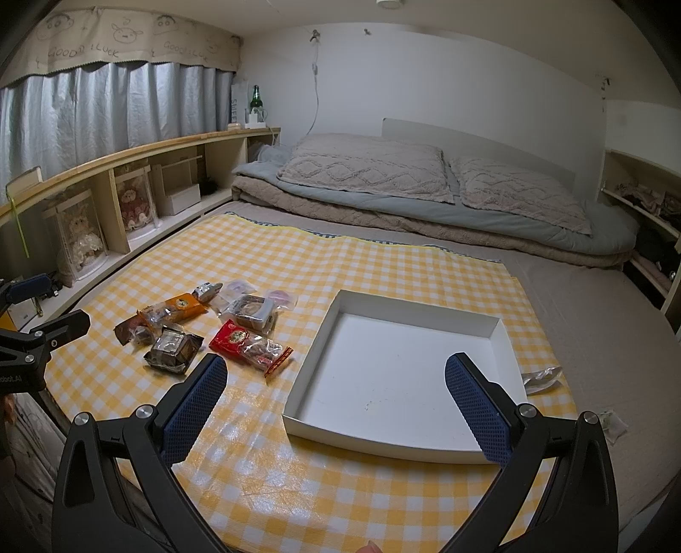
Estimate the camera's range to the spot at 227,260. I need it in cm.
Around 63.3 centimeters
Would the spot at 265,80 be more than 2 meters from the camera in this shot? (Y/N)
N
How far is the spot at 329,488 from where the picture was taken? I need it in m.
Around 0.232 meters
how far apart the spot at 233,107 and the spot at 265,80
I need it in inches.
Around 10.7 inches
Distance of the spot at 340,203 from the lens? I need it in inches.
Around 38.2 inches
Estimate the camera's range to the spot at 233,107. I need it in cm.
Around 122.9 centimeters
